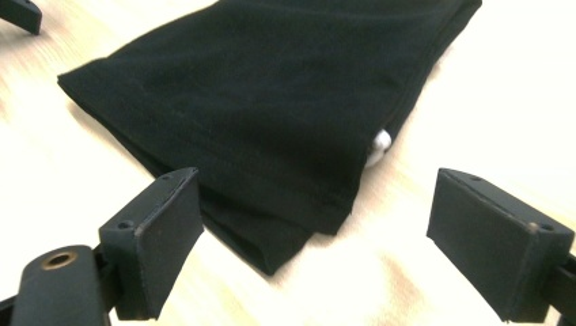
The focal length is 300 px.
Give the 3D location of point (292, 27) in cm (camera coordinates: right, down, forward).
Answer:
(0.3, -8.2, 18.0)

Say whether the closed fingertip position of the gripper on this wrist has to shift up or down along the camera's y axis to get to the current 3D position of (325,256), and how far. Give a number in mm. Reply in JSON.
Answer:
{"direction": "down", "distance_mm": 35}

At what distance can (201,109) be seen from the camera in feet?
0.51

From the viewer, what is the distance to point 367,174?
154 millimetres

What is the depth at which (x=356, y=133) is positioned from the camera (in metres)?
0.13

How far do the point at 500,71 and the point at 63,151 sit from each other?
277mm

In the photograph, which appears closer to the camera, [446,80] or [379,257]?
[379,257]

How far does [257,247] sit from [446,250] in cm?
7.4

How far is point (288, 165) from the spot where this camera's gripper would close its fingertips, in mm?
28

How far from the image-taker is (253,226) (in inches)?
5.23

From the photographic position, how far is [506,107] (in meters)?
0.17

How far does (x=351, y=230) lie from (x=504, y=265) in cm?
7.2

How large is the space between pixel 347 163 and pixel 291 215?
0.03 meters

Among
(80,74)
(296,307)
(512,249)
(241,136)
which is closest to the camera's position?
(512,249)

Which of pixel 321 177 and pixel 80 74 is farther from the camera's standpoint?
pixel 80 74

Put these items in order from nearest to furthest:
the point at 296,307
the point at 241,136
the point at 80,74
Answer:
the point at 296,307 → the point at 241,136 → the point at 80,74

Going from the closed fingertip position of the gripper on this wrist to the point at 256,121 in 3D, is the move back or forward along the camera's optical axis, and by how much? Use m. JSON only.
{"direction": "forward", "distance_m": 0.031}

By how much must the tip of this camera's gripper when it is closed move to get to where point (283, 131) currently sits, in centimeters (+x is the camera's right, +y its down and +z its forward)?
(-1.1, -2.1, 2.7)

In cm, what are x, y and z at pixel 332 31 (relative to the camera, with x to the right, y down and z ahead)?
(2.7, -7.8, 17.6)

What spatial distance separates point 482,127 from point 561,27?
0.12 meters

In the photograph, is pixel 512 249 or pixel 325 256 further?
pixel 325 256

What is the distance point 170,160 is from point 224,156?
0.03m

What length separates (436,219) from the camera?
0.306 feet

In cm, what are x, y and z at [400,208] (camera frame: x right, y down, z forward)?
(5.4, 2.2, 14.2)

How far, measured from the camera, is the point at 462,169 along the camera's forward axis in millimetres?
153

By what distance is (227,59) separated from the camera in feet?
0.57

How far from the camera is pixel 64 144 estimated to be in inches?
6.92
